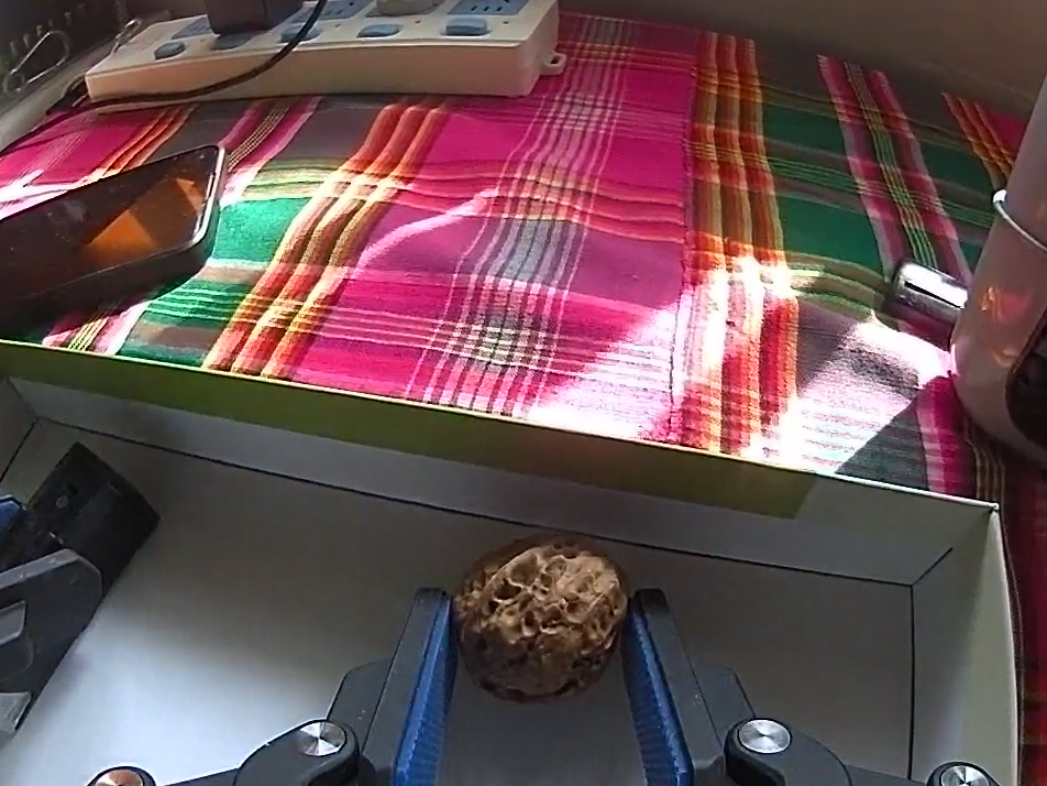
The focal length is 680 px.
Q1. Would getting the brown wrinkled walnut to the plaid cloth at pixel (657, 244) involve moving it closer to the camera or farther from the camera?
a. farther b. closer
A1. a

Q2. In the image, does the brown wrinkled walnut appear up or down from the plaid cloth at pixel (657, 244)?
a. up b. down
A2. b

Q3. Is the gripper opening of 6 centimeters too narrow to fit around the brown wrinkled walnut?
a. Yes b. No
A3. b

